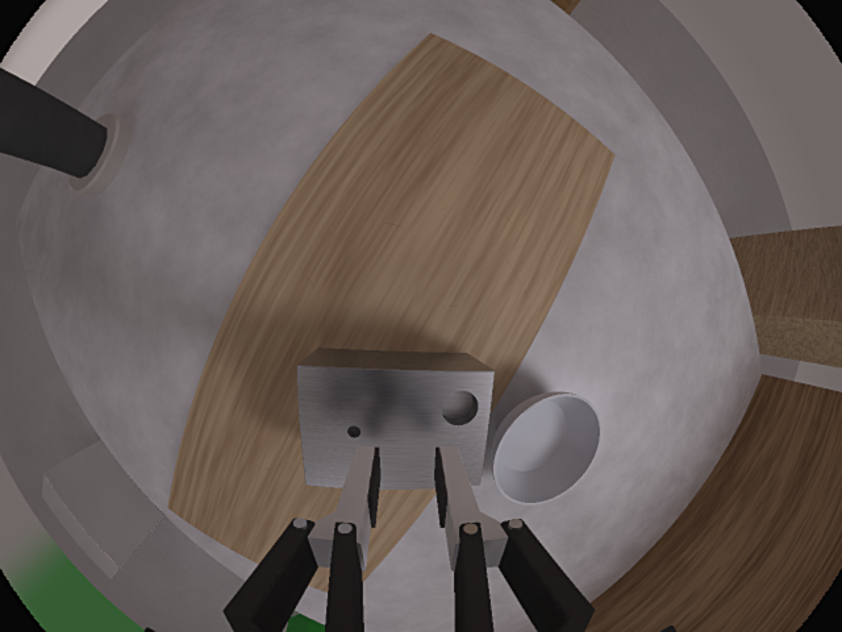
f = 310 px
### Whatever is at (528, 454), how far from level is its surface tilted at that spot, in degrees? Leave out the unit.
0

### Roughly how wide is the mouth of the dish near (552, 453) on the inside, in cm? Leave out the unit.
9

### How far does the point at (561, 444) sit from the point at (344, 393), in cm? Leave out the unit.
19

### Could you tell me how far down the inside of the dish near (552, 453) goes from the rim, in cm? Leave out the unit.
3

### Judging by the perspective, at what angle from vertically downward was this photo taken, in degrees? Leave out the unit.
8

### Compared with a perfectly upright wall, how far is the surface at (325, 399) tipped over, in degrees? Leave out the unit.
90

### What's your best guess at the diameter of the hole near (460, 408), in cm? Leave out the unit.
2

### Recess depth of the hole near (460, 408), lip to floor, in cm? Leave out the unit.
1

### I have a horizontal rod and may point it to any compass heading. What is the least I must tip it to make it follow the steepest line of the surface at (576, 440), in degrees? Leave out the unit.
61

